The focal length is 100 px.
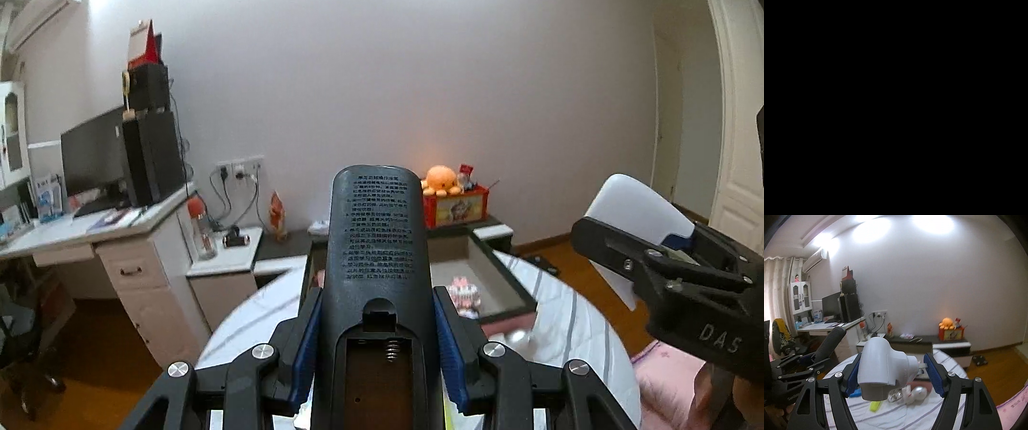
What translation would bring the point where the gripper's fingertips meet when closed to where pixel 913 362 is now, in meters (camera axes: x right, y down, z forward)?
(0.018, -0.004, -0.036)

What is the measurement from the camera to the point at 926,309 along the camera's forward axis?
51.50 inches

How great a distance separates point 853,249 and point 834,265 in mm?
455

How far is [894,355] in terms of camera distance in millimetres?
90

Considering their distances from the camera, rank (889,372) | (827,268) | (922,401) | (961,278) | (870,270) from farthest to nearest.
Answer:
(827,268), (870,270), (961,278), (922,401), (889,372)

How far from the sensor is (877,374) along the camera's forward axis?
6.9cm

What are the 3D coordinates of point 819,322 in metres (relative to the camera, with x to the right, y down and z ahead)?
(-1.537, -0.122, 1.689)

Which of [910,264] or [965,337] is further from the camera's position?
[965,337]

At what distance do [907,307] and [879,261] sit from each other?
77.7cm

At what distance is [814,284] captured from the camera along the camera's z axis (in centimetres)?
158.3

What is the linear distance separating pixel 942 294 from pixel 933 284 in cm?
17.8

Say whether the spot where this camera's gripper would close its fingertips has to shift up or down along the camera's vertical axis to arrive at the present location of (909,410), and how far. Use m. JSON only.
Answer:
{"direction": "down", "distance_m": 0.175}

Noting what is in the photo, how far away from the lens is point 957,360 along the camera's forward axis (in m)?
1.020

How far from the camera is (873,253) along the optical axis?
119.4 cm

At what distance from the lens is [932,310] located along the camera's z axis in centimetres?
129.4

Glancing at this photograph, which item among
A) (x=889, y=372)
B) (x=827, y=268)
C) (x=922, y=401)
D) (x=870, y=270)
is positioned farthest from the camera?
(x=827, y=268)

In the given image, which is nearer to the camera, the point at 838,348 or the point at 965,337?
the point at 838,348

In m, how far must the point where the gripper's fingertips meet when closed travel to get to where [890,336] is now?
1.314

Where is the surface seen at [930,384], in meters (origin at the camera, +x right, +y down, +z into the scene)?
(0.102, 0.158, 0.241)

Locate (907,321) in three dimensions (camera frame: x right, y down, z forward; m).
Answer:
(0.185, -0.092, 1.416)

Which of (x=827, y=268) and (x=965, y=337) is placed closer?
(x=965, y=337)

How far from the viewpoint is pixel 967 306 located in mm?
1151

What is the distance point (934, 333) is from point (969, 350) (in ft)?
1.846

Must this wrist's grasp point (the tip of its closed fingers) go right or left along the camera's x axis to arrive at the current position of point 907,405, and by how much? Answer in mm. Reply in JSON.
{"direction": "right", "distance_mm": 35}

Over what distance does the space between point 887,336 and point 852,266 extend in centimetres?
126.3

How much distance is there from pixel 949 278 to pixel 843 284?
1422 mm

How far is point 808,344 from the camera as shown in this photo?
1457 millimetres
